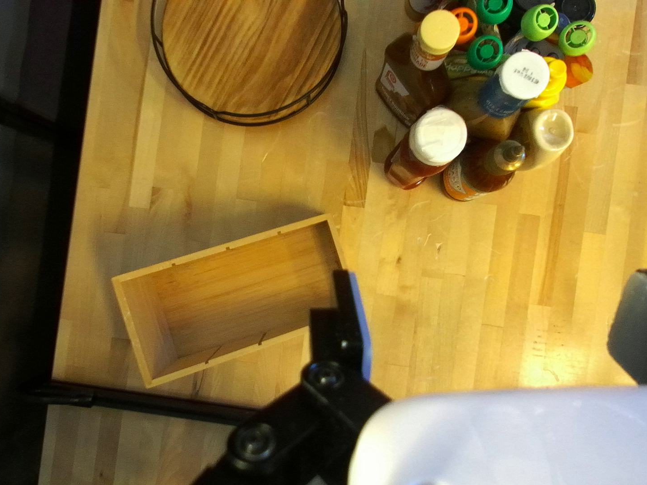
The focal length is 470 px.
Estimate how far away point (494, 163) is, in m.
0.46
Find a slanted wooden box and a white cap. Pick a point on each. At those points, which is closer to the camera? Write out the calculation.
Slanted wooden box: at (214, 303), depth ≈ 61.4 cm
White cap: at (438, 130), depth ≈ 46.5 cm
Comparison: 46.5 < 61.4
Closer: white cap
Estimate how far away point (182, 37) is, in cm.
60.1
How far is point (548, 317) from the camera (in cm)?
60.7
